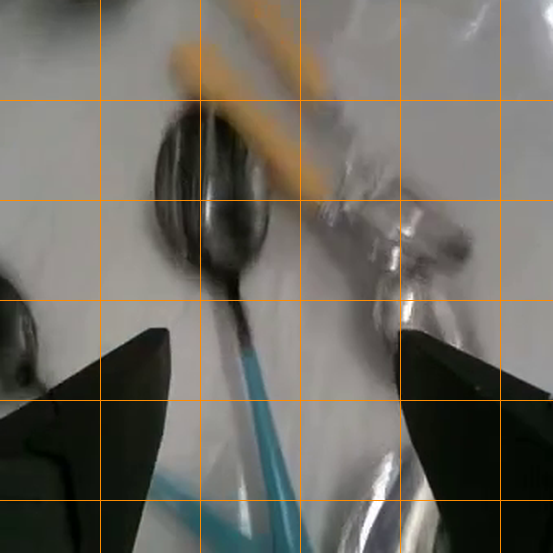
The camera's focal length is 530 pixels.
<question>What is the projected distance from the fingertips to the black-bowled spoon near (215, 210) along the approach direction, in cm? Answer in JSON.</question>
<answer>{"result_cm": 7.7}</answer>
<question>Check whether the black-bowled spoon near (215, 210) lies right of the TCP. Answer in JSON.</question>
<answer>{"result": false}</answer>
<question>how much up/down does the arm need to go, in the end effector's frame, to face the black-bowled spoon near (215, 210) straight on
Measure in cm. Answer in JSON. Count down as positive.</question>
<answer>{"down_cm": -0.9}</answer>
